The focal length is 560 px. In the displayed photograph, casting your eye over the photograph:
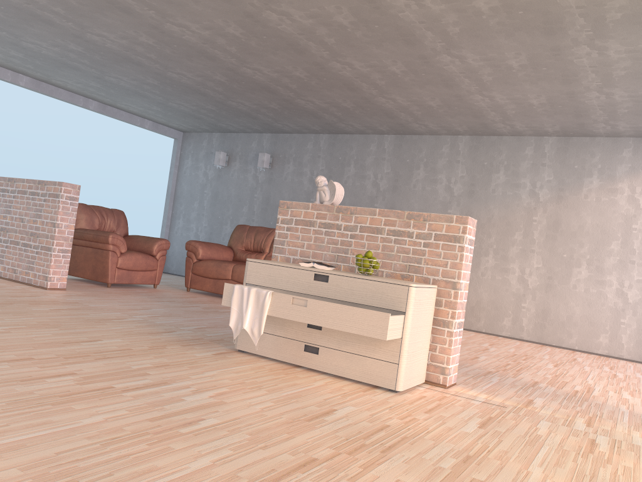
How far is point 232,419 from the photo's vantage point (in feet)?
7.34

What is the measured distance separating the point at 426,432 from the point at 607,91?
12.8ft

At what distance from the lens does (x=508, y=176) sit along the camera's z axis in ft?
22.6

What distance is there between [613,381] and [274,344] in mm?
2925

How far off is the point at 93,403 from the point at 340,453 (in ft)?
3.28

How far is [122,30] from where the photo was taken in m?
5.05

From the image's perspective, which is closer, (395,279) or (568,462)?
(568,462)

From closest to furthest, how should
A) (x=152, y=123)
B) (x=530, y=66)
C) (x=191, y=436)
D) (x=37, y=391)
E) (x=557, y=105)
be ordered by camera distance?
(x=191, y=436) → (x=37, y=391) → (x=530, y=66) → (x=557, y=105) → (x=152, y=123)

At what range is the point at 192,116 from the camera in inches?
326

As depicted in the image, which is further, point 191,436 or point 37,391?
point 37,391

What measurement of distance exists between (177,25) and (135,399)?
351 centimetres

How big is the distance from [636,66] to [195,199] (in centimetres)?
690

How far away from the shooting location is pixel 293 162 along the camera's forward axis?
8.50 metres

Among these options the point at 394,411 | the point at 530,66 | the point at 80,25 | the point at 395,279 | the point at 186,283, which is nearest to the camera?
the point at 394,411

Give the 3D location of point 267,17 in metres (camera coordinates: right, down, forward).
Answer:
(-0.42, -1.74, 4.32)

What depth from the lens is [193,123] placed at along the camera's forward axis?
879 cm

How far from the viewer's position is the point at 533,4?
11.7 feet

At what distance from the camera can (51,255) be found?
5393 mm

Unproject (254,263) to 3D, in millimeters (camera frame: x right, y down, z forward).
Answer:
(-429, 144, 3607)

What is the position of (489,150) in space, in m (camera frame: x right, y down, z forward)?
(2.13, -1.14, 7.03)

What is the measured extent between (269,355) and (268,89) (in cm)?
374

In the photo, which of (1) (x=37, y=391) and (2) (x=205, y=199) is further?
(2) (x=205, y=199)

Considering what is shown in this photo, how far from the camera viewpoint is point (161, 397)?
7.88 feet
